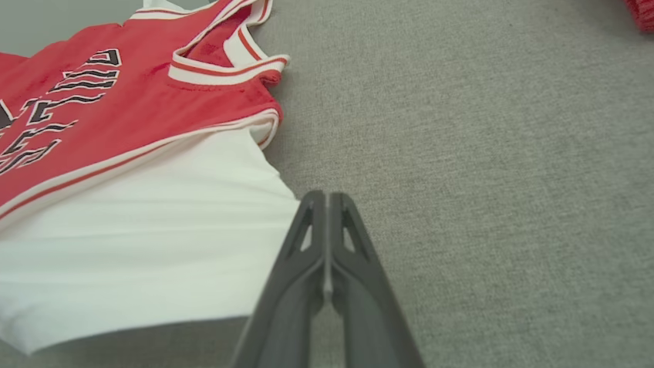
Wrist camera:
how far away is the spot at pixel (x=173, y=15) from the camera in this shot
A) 4.1 inches
B) 2.3 inches
C) 12.7 inches
D) 7.2 inches

C)

how far away is the spot at pixel (x=49, y=321) from the camera in this shot
A) 14.1 inches
B) 22.9 inches
C) 5.3 inches
D) 8.6 inches

C)

how far away is the spot at pixel (x=573, y=284) from the camera in this shot
A) 5.1 inches
B) 9.2 inches

A)

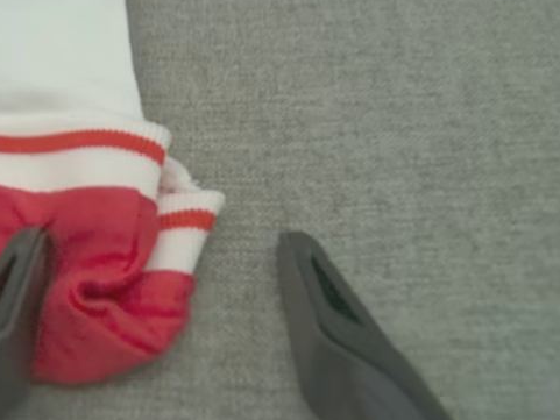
how far away is the spot at pixel (x=383, y=180) from the camera in this shot
A) 4.6 inches
B) 6.5 inches
C) 9.3 inches
D) 13.2 inches

A)

how far away is the spot at pixel (x=383, y=389) from the camera in this shot
A) 3.1 inches
B) 5.1 inches

A)

how far away is the spot at pixel (x=502, y=26) from the camera in this shot
A) 1.5 inches
B) 5.7 inches
C) 2.9 inches
D) 11.3 inches

B)

